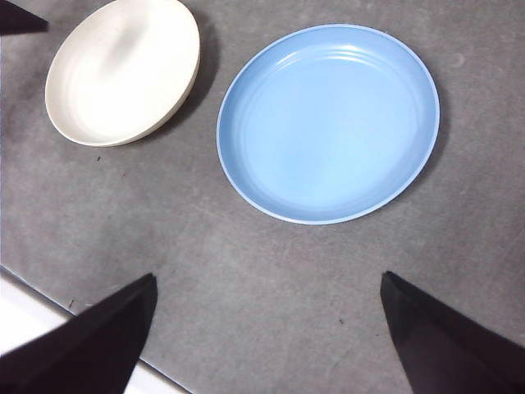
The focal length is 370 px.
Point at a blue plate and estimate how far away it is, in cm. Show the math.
Position in the image: (329, 124)
Endpoints: (216, 124), (439, 124)
Apparent size = 439 − 216 = 223 px
Physical size ≈ 20.0 cm
Distance from the camera = focal length × physical size ÷ apparent size = 370 × 20.0 ÷ 223 = 33.2 cm
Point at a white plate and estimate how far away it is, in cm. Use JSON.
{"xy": [122, 70], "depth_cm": 44.7}
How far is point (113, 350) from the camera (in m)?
0.09
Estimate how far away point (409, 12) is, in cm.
37.7
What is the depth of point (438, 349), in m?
0.09
